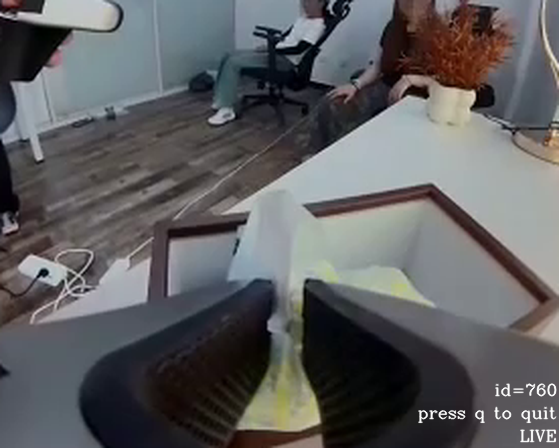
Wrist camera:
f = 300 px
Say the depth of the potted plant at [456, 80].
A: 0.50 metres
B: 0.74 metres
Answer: A: 0.50 metres
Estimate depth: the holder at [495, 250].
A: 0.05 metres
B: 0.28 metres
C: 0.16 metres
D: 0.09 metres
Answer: C: 0.16 metres
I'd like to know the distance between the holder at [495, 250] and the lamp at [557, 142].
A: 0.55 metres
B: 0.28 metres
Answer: A: 0.55 metres
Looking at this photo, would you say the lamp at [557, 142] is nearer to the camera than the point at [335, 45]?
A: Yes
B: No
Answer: A: Yes
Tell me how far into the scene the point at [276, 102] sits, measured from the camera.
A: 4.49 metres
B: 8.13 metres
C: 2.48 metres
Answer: C: 2.48 metres
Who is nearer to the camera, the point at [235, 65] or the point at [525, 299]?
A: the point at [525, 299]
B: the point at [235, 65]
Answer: A: the point at [525, 299]
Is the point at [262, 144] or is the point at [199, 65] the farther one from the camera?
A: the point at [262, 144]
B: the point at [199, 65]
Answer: B: the point at [199, 65]
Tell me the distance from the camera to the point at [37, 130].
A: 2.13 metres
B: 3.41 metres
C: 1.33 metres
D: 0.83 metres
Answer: A: 2.13 metres
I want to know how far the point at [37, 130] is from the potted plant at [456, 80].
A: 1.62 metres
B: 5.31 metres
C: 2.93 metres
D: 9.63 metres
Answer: C: 2.93 metres
